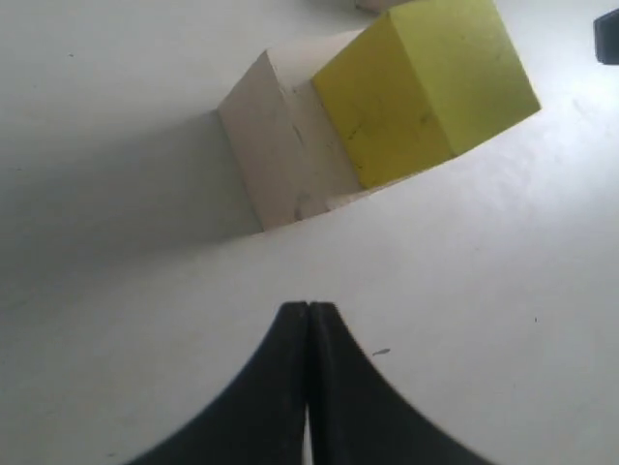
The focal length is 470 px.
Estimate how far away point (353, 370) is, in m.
0.084
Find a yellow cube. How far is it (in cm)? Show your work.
Pixel: (430, 81)
Endpoints: (335, 124), (510, 40)
Size in pixels = √((510 - 335)² + (124 - 40)²) = 194 px
True size ≈ 7.7 cm
Depth = focal length × true size / size in pixels = 470 × 7.7 / 194 = 18.7 cm
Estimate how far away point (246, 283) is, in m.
0.270
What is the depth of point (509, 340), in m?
0.357
